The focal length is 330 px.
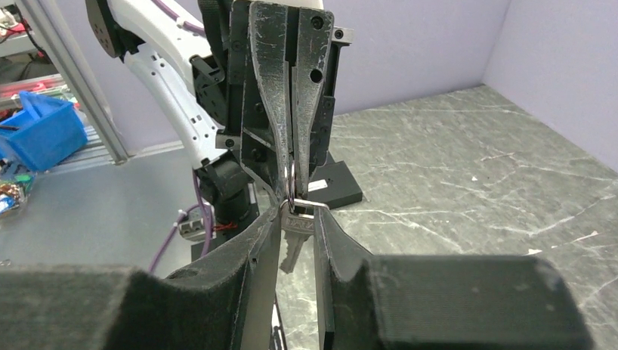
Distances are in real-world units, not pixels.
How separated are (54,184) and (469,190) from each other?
2.927ft

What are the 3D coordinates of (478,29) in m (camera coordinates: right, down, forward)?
(0.444, -0.382, 0.846)

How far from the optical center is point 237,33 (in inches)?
7.73

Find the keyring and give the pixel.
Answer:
(292, 182)

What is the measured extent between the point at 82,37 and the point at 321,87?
65.2 cm

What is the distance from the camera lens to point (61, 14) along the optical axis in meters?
0.584

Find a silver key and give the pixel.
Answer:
(290, 253)

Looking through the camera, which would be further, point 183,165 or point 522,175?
point 183,165

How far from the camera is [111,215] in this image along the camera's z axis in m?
0.647

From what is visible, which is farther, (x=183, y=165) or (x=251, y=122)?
(x=183, y=165)

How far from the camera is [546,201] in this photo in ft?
1.976

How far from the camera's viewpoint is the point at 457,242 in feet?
1.808

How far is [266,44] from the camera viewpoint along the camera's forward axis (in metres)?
0.185

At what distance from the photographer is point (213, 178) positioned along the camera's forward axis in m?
0.505

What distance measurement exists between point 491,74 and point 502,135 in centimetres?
26.3

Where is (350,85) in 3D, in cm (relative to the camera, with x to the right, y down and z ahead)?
(10.9, -23.2, 84.9)

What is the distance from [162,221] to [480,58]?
0.916 metres

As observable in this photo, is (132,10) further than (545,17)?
No

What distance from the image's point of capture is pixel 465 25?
826 millimetres
